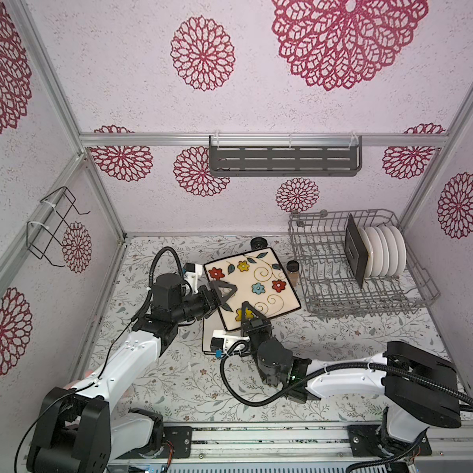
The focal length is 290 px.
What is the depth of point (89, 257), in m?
1.050
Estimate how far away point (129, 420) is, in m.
0.585
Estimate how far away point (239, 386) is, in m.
0.845
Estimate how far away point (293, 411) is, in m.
0.803
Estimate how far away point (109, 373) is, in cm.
48.3
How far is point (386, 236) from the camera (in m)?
0.996
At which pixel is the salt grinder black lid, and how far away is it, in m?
(256, 242), 1.045 m
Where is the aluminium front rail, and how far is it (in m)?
(170, 442), 0.746 m
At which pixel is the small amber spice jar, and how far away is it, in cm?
(293, 266), 100.1 cm
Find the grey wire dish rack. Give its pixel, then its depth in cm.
(329, 287), 106.2 cm
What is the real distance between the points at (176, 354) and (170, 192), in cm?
59.6
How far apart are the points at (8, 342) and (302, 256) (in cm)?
93.2
